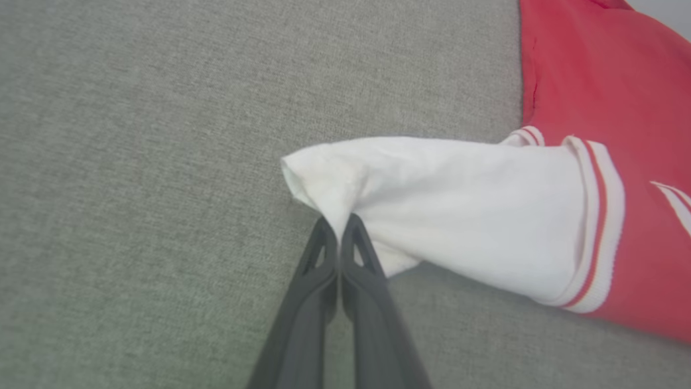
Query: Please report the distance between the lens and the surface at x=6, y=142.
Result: 11.9 cm
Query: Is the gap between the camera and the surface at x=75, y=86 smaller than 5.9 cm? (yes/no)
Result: no
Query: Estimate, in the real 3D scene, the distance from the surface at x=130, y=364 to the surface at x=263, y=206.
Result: 6.7 cm
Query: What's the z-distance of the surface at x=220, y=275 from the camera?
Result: 11.7 cm
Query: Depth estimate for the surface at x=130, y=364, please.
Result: 10.2 cm
